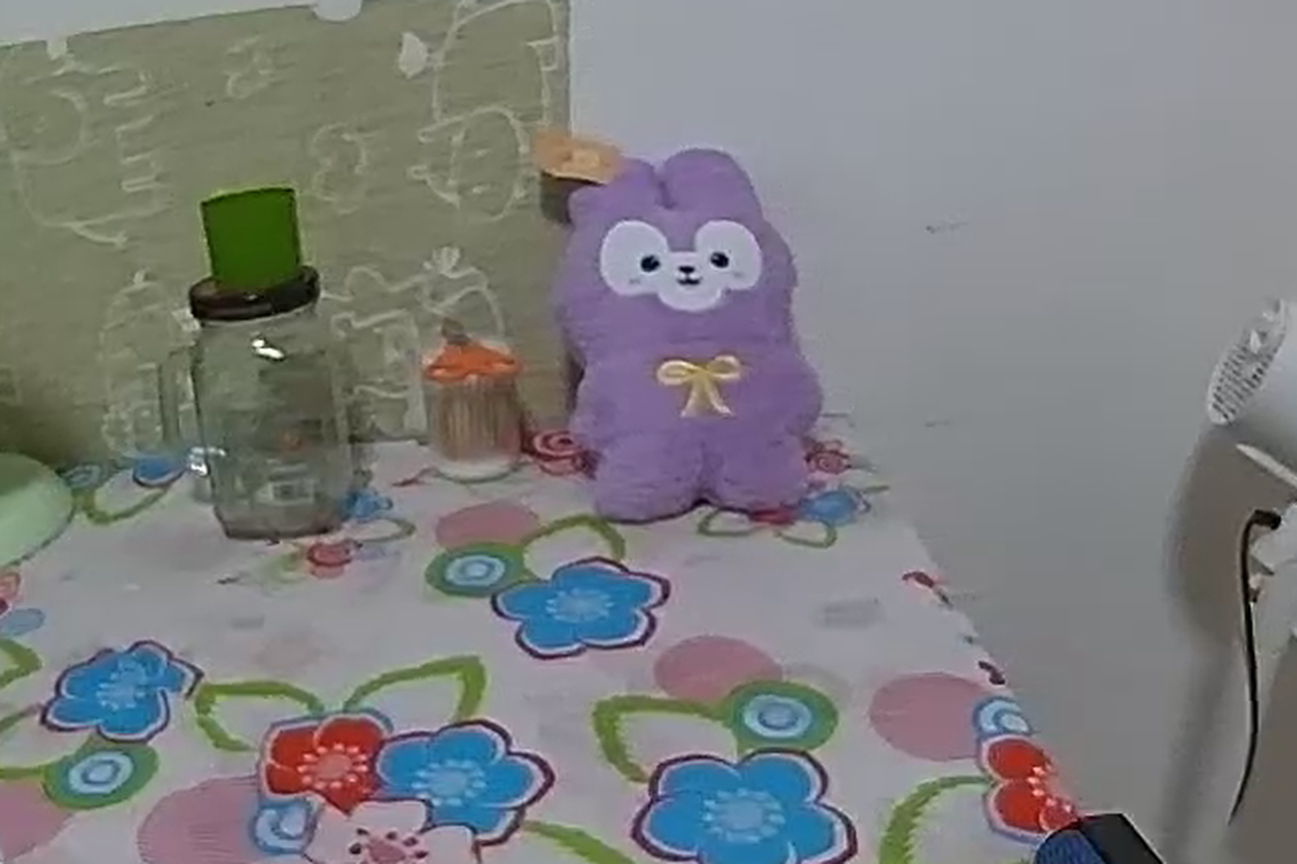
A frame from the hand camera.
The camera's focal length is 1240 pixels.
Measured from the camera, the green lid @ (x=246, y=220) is 63.4 centimetres away.
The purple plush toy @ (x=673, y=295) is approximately 12.4 centimetres in width.
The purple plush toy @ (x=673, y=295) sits 67.2 centimetres from the camera.
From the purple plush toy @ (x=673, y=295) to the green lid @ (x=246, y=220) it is 23.4 centimetres.
